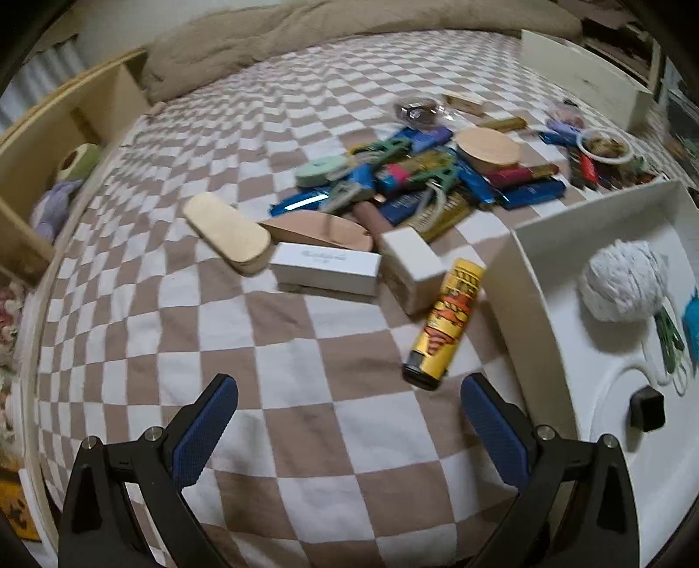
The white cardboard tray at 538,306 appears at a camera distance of 3 inches.
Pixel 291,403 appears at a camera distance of 5 inches.
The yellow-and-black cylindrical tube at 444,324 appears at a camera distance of 5 inches.
